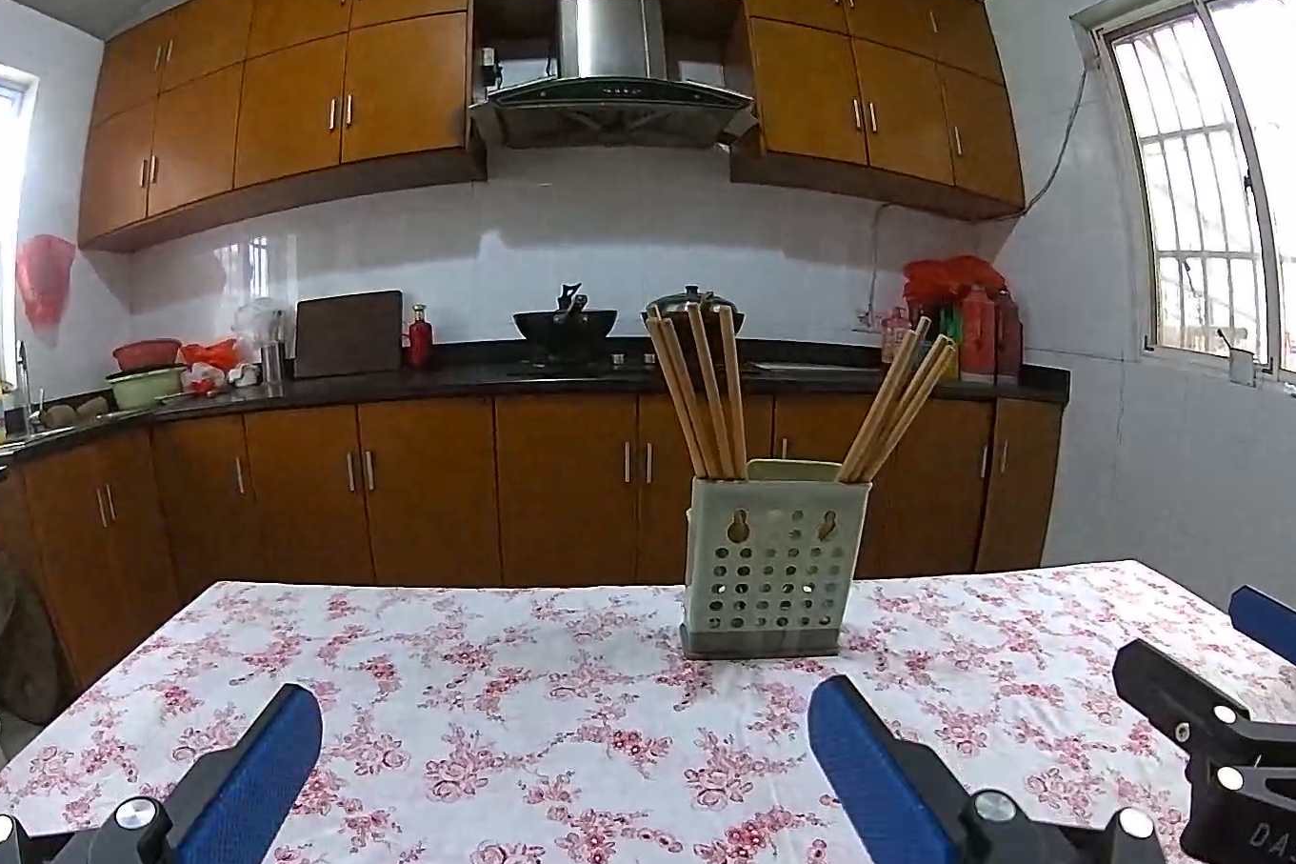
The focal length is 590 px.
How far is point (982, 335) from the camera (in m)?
1.592
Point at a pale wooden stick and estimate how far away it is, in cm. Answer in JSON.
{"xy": [739, 442], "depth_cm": 37.2}
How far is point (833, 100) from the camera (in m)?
1.407
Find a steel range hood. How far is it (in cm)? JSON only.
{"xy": [612, 93], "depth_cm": 137.3}
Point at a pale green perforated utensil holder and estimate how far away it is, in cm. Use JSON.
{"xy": [770, 557], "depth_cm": 40.7}
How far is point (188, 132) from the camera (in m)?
1.418
